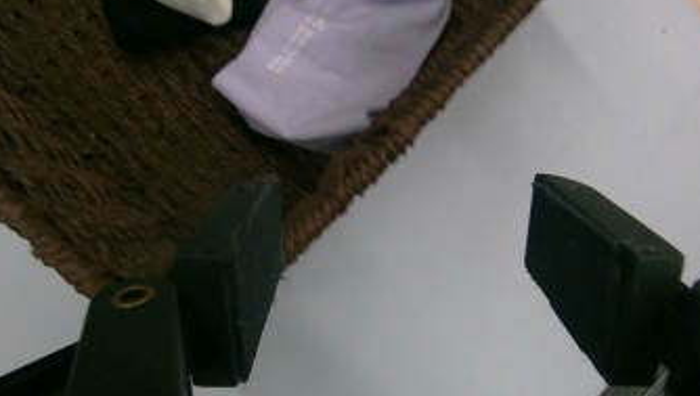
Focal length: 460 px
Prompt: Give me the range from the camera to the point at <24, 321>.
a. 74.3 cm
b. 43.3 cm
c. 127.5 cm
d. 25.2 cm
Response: d

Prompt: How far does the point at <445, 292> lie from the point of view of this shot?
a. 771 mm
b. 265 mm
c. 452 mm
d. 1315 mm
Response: b

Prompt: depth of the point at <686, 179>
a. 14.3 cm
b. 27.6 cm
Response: b

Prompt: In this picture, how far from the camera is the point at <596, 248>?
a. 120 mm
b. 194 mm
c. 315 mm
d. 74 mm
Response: d

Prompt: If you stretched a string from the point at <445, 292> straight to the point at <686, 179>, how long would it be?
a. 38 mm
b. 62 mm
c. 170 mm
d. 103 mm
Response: c

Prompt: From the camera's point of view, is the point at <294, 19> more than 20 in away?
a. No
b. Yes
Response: a

